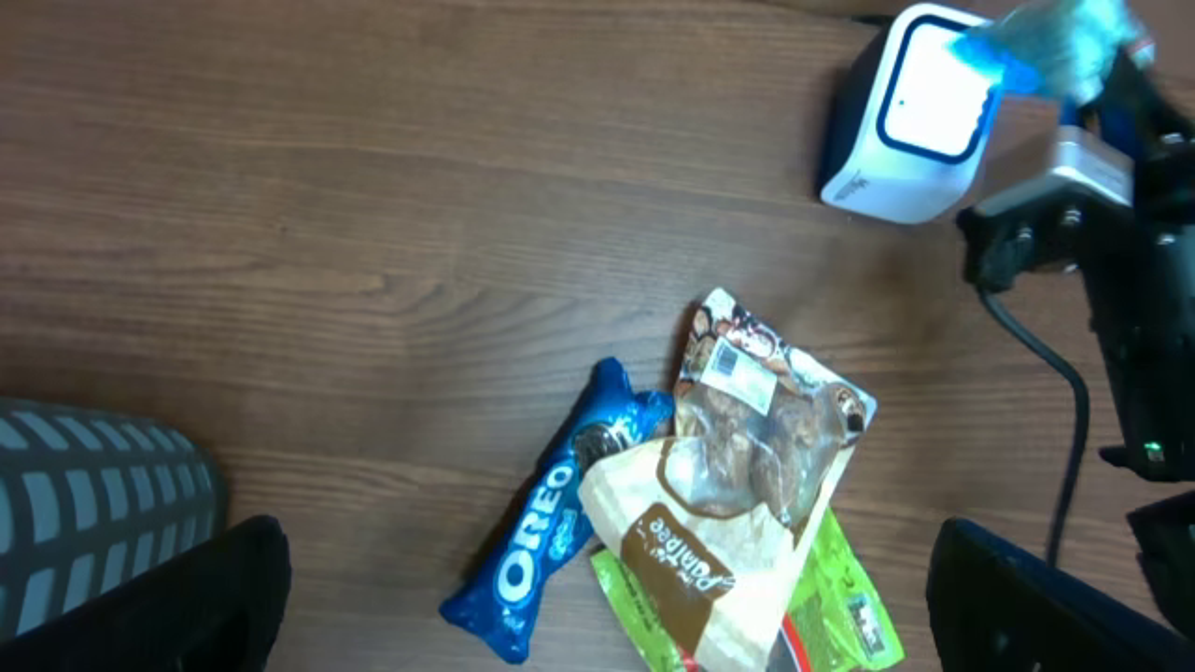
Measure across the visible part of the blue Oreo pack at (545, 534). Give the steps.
Actual size: about 17.7 cm
Edge pixels: (480, 637), (636, 394)
Size in the image = sqrt((636 - 480)^2 + (637 - 394)^2) = 289 px
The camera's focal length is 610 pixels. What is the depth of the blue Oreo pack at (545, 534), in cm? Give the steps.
Distance = focal length * actual size / size in the image = 610 * 17.7 / 289 = 37.4 cm
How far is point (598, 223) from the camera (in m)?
0.441
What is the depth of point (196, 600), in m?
0.073
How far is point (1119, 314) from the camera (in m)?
0.282
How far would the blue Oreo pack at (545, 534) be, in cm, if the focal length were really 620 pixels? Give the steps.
Distance = focal length * actual size / size in the image = 620 * 17.7 / 289 = 38.0 cm
